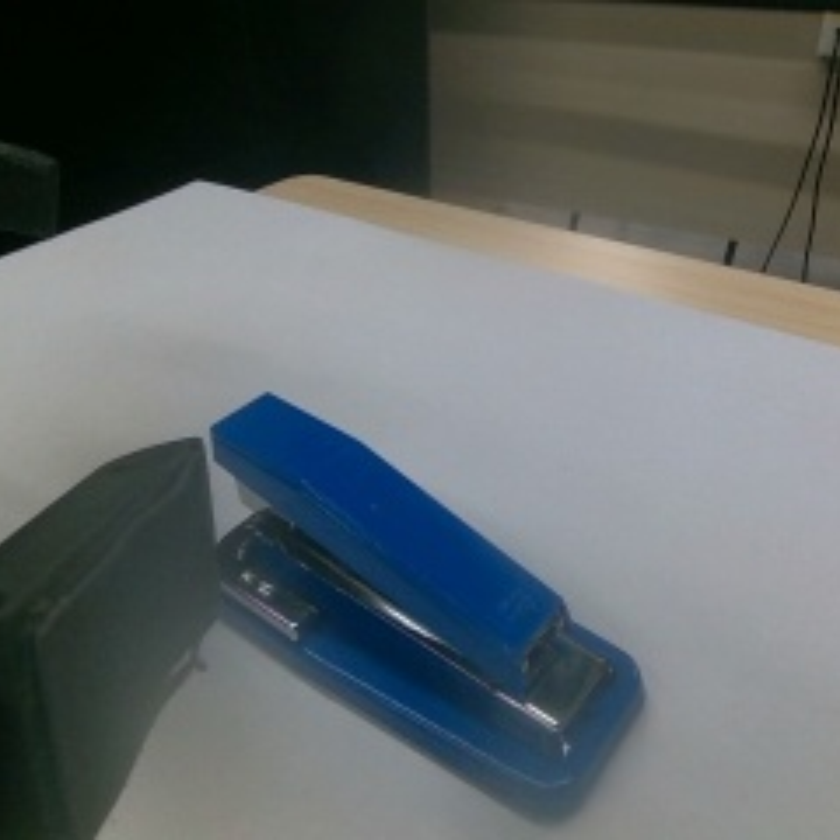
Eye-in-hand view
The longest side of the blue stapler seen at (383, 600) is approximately 12.5 cm.
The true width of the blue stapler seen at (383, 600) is 5.9 cm.
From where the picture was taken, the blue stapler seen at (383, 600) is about 20.5 cm away.
